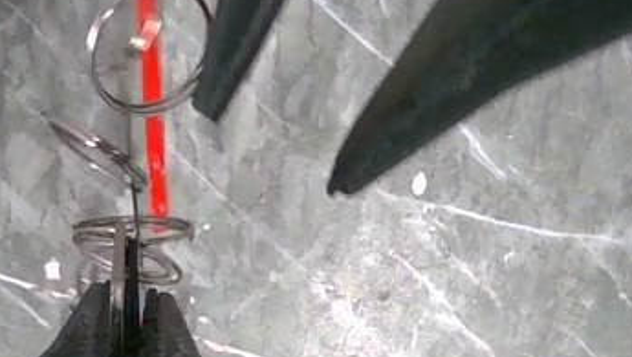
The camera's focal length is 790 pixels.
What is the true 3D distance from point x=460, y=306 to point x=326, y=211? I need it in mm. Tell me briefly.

About 66 millimeters apart.

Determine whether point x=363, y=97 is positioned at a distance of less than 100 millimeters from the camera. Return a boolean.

False

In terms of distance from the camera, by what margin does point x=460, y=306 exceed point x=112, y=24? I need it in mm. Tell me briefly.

About 43 millimeters further away.

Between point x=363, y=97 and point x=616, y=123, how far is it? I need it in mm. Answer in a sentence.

I'd say 97 millimeters.

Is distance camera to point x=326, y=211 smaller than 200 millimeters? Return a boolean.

False

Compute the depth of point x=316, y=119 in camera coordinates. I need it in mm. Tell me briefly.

Maybe 300 millimeters.

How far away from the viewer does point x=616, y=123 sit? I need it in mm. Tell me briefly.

Close to 324 millimeters.

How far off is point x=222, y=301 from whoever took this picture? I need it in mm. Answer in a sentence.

Point x=222, y=301 sits about 303 millimeters away.

